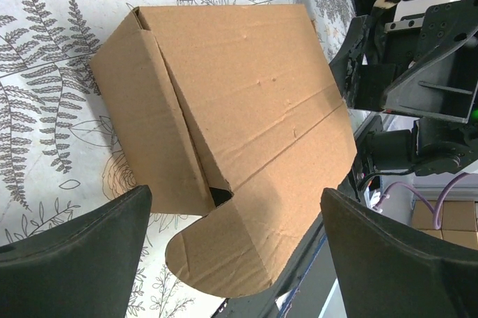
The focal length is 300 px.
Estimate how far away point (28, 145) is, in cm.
13.4
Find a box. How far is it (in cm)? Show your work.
Location: (226, 107)
Edges: (187, 6), (285, 263)
Span in pixels = sqrt((285 - 187)**2 + (263 - 6)**2) = 275 px
True span ~ 13.7 cm
Depth = focal length * true span / span in pixels = 300 * 13.7 / 275 = 14.9 cm
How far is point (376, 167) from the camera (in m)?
0.475
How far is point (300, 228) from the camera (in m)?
0.168
